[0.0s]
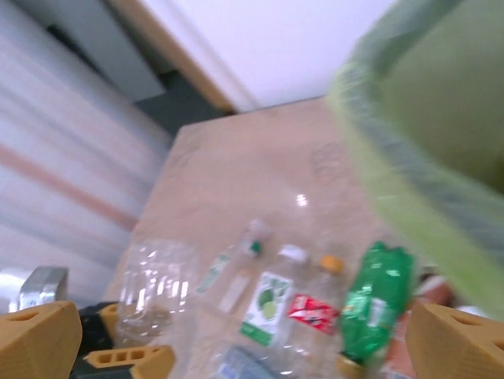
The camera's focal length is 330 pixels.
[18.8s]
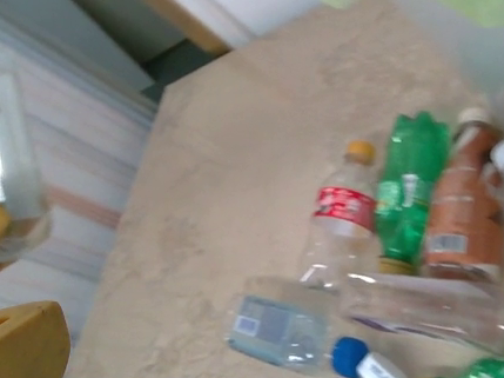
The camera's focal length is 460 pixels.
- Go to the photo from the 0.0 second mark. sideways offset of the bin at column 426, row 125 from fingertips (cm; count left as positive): -13
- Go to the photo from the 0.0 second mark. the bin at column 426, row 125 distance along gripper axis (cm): 16
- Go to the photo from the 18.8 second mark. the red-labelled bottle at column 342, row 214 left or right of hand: right
